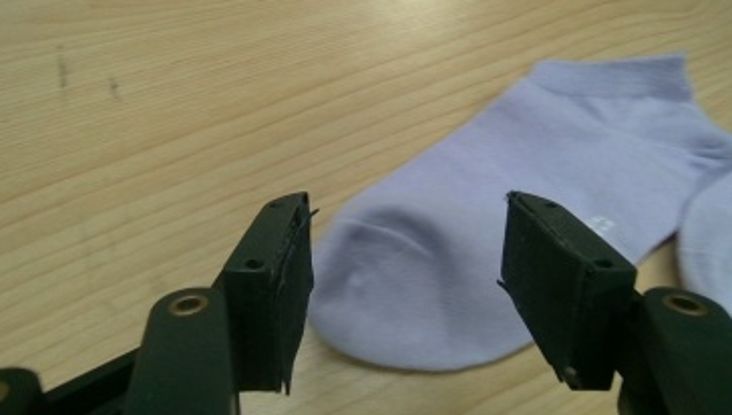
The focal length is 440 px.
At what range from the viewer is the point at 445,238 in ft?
0.50

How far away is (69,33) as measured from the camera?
0.695 feet

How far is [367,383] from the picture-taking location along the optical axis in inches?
5.42

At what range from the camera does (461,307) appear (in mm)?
147

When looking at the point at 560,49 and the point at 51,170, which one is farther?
the point at 560,49

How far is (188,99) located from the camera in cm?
19.2

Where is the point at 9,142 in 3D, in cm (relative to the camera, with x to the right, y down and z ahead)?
(-14.9, -2.7, 18.0)

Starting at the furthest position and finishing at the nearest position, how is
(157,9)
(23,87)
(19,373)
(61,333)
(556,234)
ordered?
(157,9), (23,87), (61,333), (556,234), (19,373)

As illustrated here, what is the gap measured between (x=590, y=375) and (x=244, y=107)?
6.47 inches

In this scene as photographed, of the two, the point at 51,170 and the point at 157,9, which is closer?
the point at 51,170

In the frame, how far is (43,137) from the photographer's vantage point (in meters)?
0.18

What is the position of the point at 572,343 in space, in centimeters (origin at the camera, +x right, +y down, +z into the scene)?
(3.5, 2.3, 7.4)

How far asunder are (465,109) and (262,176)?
9.2cm

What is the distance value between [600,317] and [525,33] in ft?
0.60

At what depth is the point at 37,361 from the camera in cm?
13.9

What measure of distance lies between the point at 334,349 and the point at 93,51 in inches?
7.17

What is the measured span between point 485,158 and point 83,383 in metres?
0.15

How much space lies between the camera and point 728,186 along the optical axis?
16.5 centimetres

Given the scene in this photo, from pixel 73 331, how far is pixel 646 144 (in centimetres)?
22.9

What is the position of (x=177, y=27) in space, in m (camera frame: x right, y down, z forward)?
(-0.094, -0.090, 0.215)

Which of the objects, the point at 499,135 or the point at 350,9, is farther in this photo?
the point at 350,9

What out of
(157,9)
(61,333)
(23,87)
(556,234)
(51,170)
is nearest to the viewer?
(556,234)

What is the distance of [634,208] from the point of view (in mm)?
168
